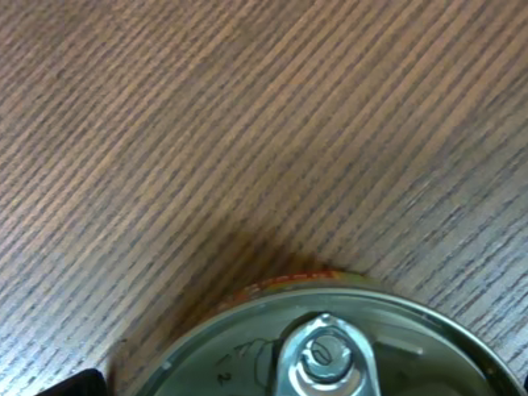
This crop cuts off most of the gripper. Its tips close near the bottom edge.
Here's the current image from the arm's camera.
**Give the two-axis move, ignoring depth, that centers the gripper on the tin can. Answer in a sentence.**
To center the tin can on the tool axis, the gripper moves 0.1 inches to the right and 0.7 inches up.

